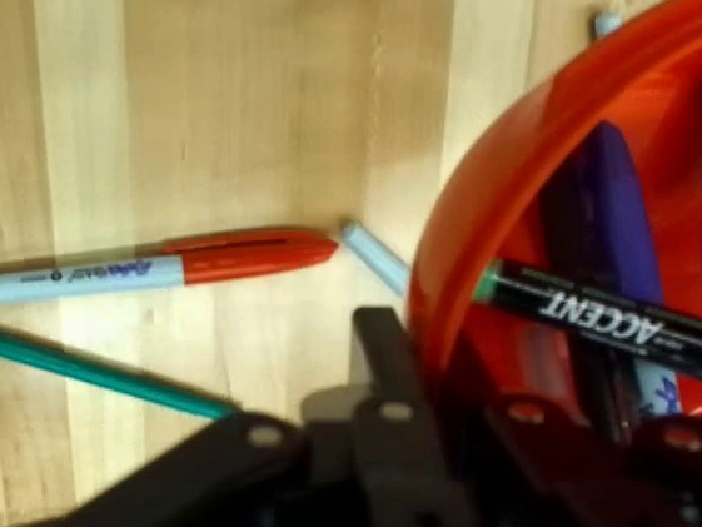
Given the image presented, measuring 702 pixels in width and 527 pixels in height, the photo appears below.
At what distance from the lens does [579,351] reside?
0.600ft

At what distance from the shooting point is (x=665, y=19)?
15.4 cm

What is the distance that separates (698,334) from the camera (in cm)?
17.5

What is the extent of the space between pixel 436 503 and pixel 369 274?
23.5 centimetres

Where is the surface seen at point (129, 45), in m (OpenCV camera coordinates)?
(-0.069, -0.068, 0.282)

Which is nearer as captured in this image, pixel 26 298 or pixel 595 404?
pixel 595 404

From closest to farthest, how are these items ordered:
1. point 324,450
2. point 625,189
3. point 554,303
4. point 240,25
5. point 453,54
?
point 324,450, point 554,303, point 625,189, point 240,25, point 453,54

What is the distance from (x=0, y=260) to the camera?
0.297m

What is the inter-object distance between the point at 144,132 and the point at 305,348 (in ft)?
0.330

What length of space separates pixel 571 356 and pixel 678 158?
0.058 m

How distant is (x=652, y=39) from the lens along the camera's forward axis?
0.150 meters

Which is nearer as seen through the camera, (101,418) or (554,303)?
(554,303)

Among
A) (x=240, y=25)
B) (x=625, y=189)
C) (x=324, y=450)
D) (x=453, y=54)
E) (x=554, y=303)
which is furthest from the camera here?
(x=453, y=54)

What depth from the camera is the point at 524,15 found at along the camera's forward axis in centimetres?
31.3

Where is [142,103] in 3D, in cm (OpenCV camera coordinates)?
(-6.7, -5.2, 29.0)

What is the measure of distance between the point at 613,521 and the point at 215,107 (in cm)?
22.3

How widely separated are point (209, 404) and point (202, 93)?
0.115m

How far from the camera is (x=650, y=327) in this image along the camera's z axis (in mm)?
174

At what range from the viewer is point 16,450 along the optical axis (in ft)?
1.067

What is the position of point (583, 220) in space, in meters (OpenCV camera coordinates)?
(0.048, -0.009, 0.199)

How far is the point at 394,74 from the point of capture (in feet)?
1.013

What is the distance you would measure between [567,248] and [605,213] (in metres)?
0.011

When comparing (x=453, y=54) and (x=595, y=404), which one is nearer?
(x=595, y=404)
